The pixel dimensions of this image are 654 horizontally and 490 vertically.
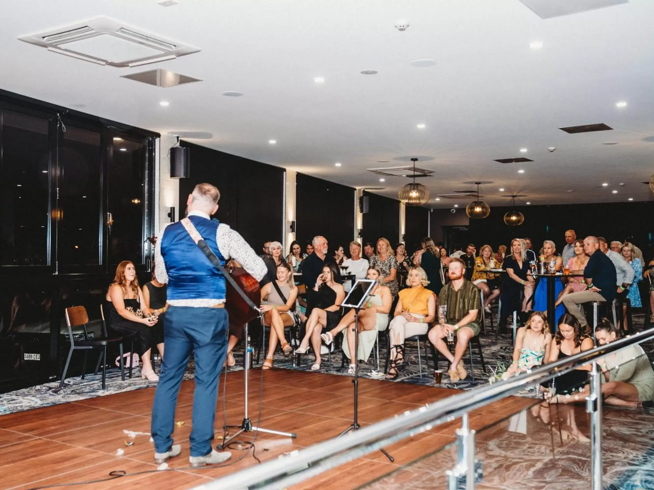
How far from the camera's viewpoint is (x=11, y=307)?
6.32m

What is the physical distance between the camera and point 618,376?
2840 millimetres

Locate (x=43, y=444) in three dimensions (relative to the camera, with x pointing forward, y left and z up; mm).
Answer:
(4261, 1847, -1304)

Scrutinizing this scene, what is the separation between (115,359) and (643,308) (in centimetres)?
1143

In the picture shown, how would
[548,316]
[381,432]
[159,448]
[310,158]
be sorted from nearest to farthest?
[381,432] < [159,448] < [548,316] < [310,158]

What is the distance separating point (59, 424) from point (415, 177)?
30.8 ft

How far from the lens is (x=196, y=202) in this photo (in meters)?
3.84

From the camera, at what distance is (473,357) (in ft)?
26.3

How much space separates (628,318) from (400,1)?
7753mm

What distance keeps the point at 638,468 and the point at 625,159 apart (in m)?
8.60

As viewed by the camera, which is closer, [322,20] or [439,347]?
[322,20]

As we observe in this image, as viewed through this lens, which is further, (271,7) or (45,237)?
(45,237)

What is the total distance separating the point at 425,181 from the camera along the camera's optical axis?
13691mm

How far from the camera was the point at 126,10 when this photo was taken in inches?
169

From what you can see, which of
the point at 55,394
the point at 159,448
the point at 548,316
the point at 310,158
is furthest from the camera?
the point at 310,158

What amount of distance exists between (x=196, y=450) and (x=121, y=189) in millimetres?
4949

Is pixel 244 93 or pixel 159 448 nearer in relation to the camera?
pixel 159 448

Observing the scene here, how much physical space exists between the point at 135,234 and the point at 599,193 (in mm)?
12148

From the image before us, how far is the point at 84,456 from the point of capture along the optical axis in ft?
13.1

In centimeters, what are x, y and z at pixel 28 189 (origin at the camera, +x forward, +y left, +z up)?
(659, 301, 56)

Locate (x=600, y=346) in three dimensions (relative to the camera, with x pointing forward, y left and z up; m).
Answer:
(2.56, -1.06, -0.39)

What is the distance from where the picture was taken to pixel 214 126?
26.8 ft

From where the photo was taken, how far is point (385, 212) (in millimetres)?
16921
